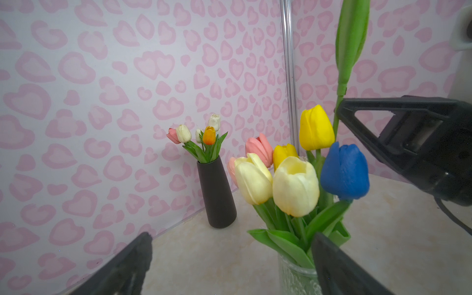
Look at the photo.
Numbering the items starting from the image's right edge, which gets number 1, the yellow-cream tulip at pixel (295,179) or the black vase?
the yellow-cream tulip
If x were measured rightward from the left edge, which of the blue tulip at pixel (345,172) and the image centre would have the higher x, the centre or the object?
the object
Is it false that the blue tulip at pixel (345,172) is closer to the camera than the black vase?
no
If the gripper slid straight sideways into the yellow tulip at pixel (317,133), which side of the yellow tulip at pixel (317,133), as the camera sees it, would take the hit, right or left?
left
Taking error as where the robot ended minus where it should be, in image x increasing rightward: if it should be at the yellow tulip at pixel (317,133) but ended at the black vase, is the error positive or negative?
negative
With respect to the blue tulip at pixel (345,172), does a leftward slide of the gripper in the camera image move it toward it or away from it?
away from it
